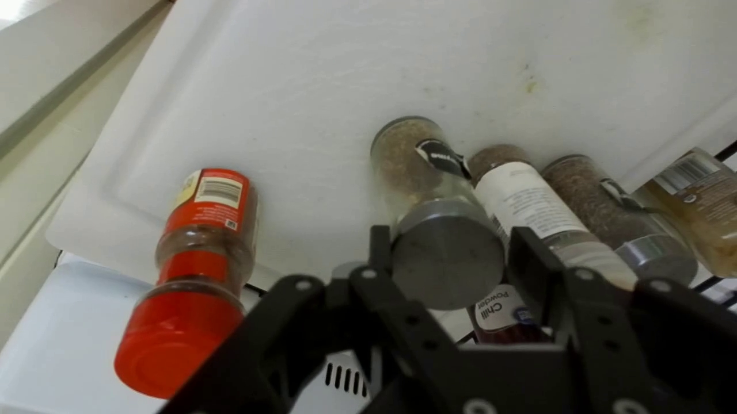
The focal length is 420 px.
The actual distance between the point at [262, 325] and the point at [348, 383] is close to 319 millimeters.
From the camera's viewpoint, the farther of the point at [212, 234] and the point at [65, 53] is the point at [65, 53].
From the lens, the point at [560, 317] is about 118 millimeters away.
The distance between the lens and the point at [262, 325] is 100 millimeters.
